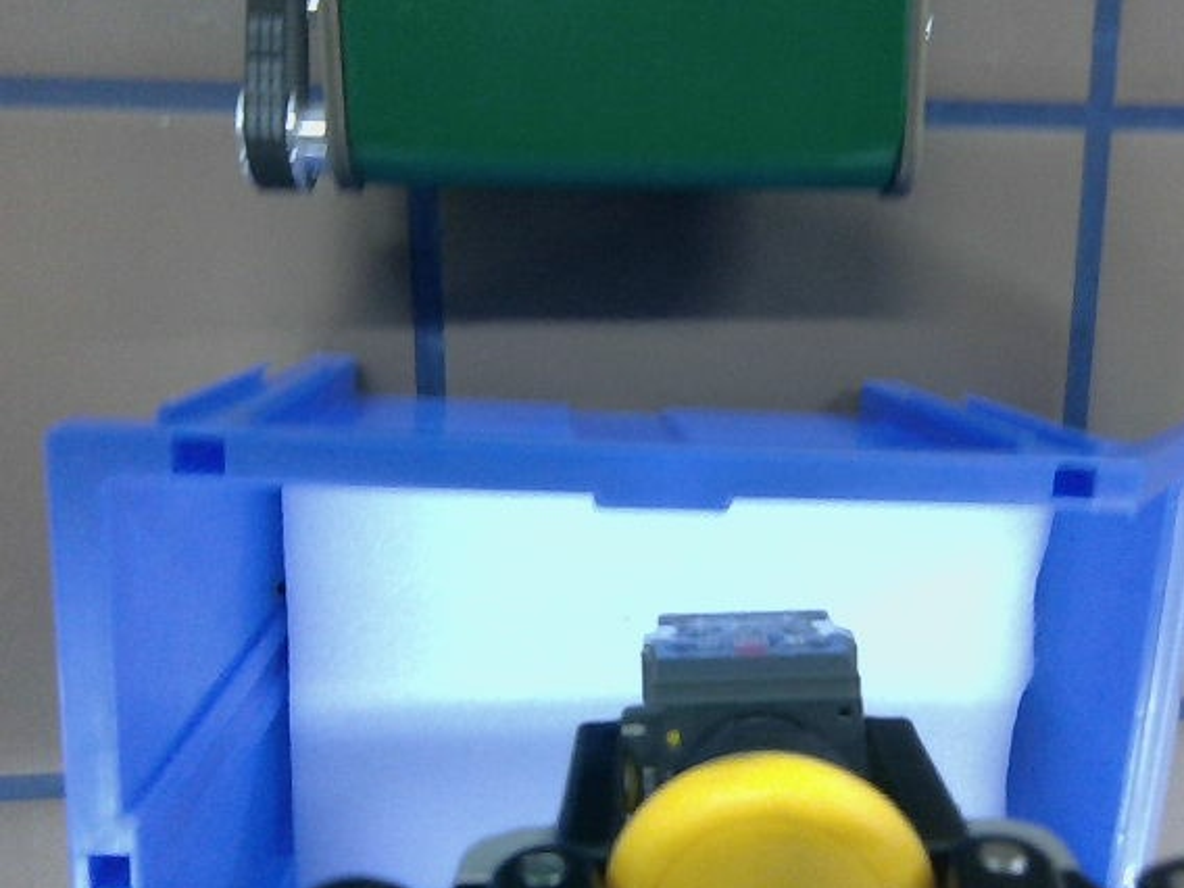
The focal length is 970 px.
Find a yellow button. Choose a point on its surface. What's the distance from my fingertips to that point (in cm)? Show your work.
Where the fingertips would meet: at (742, 778), depth ≈ 16.0 cm
Yellow button: at (761, 843), depth ≈ 11.9 cm
Ahead = object depth - fingertip depth = 11.9 - 16.0 = -4.1 cm
Right of the fingertips ≈ -0.1 cm
Down from the fingertips ≈ -0.7 cm
Straight-line distance = √(ahead² + right² + down²) = √((-4.1)² + (-0.1)² + (-0.7)²) = 4.2 cm
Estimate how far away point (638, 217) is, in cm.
33.1
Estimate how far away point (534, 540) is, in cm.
32.0
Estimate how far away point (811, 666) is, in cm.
16.4
